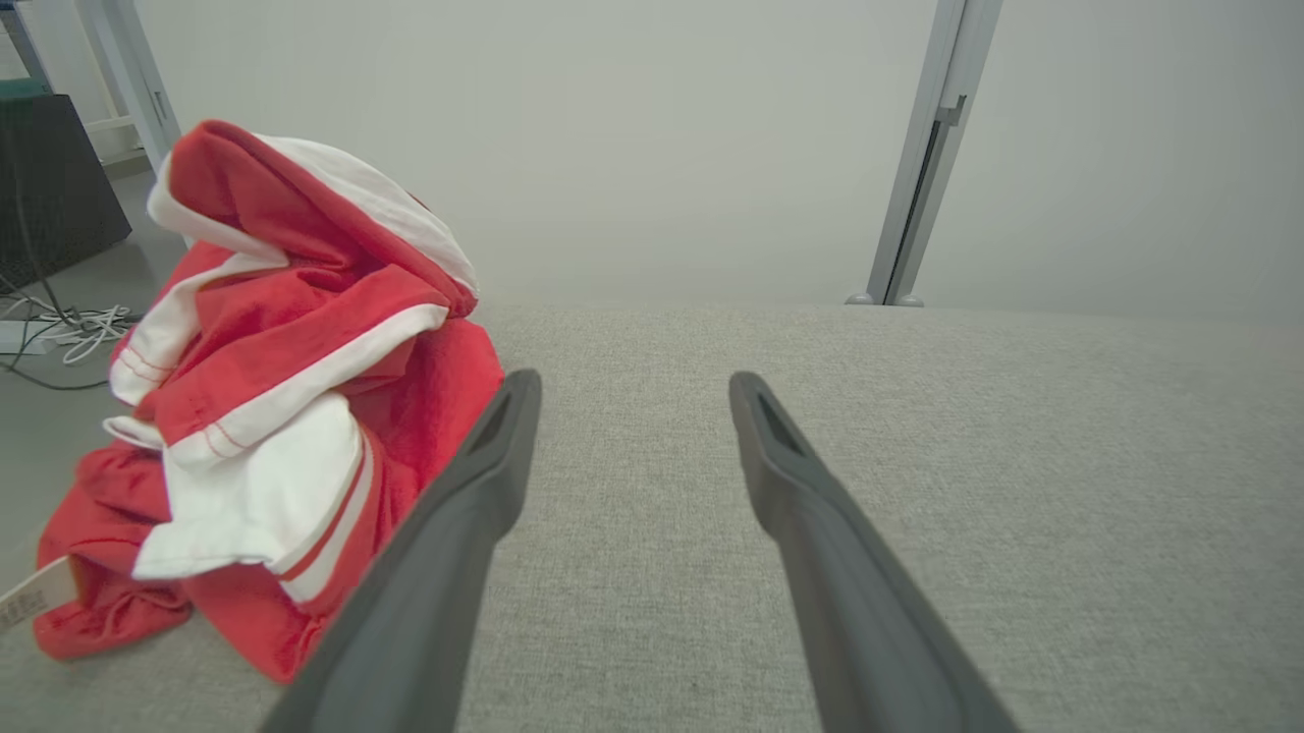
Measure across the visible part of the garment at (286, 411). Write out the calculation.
Real size ≈ 18.8 cm
Opposite edges: (218, 630), (365, 162)
Size in the image = √((365 − 218)² + (630 − 162)²) = 491 px
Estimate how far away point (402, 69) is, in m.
0.602
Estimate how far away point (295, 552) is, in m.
0.150
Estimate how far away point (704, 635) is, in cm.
18.0
